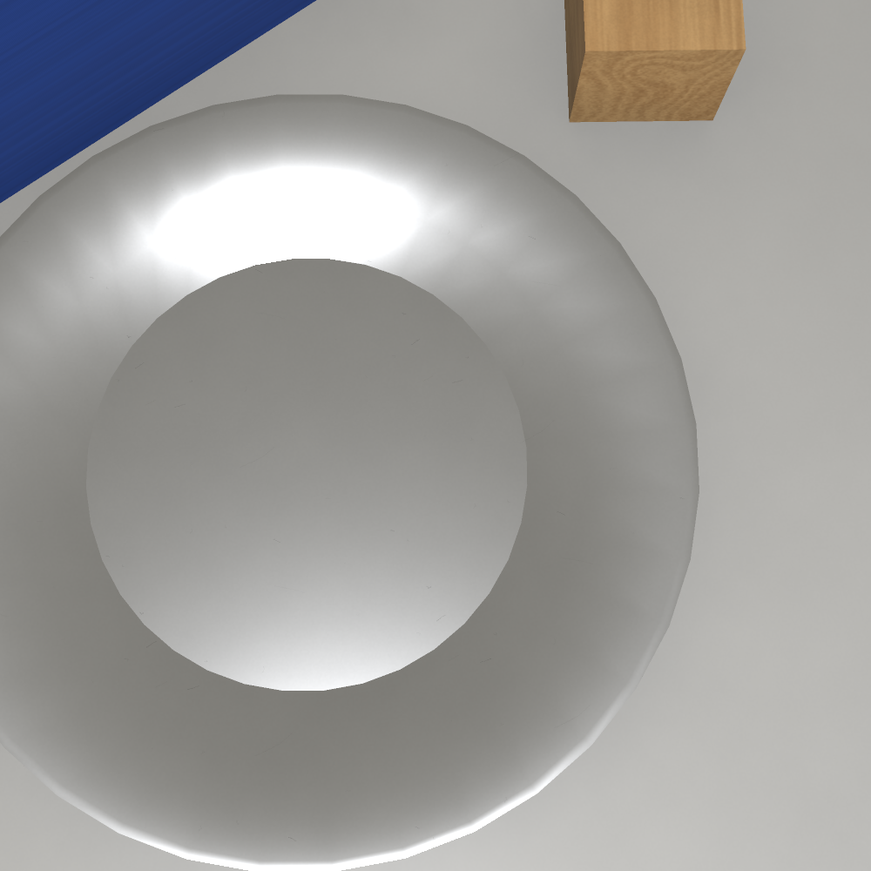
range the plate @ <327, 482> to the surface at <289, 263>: 7.0 centimeters
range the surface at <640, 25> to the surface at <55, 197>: 18.1 centimeters
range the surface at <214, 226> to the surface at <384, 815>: 18.2 centimeters
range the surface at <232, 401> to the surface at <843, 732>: 20.5 centimeters
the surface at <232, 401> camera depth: 40.8 centimeters
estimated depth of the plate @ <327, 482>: 40.2 centimeters
